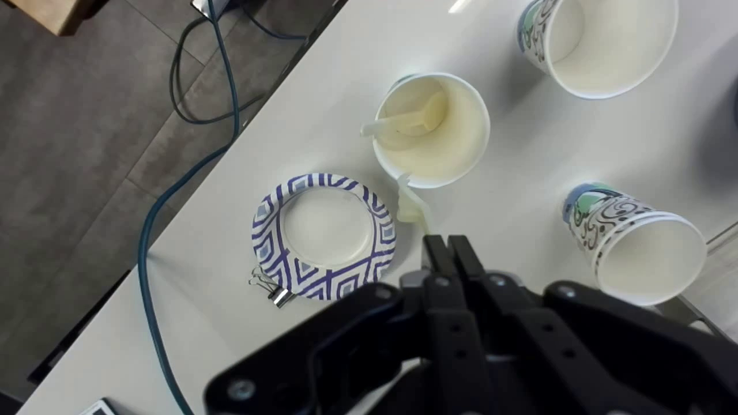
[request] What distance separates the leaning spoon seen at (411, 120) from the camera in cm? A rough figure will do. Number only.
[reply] 38
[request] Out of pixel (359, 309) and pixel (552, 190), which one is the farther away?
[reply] pixel (552, 190)
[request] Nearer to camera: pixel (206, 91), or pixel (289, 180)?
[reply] pixel (289, 180)
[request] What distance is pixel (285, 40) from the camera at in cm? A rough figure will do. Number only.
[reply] 115
